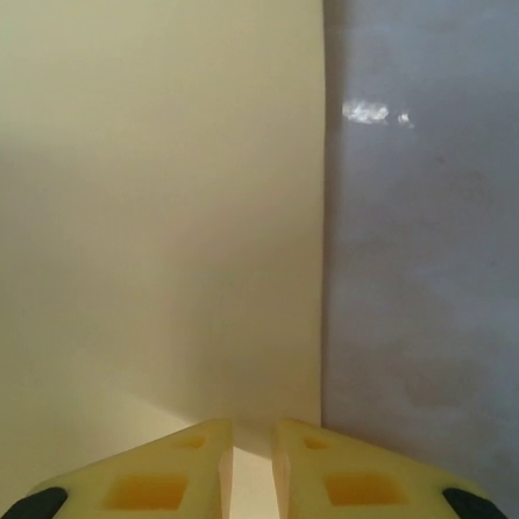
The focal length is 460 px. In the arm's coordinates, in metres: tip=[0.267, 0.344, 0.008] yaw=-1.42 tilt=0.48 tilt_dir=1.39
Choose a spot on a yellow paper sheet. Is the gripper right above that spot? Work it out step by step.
Yellow paper sheet: at (130, 297)
Going straight down, the gripper lands at: (257, 439)
Offset right in the picture ≈ -0.027 m
Offset up in the picture ≈ 0.027 m
Picture right, in the arm's axes = (cos(yaw), sin(yaw)) = (cos(-1.42), sin(-1.42)) = (0.150, -0.989)
Picture up, in the arm's axes = (-sin(yaw), cos(yaw)) = (0.989, 0.150)
Move = offset right * picture right + offset up * picture up = -0.027 * (0.150, -0.989) + 0.027 * (0.989, 0.150) = (0.023, 0.031) m
Goal = tip + move = (0.267, 0.344) + (0.023, 0.031) = (0.290, 0.375) m
Length of the move = sqrt(0.023^2 + 0.031^2) = 0.039 m
Lined up (within 0.02 m)? 0.039 >= 0.02, so no
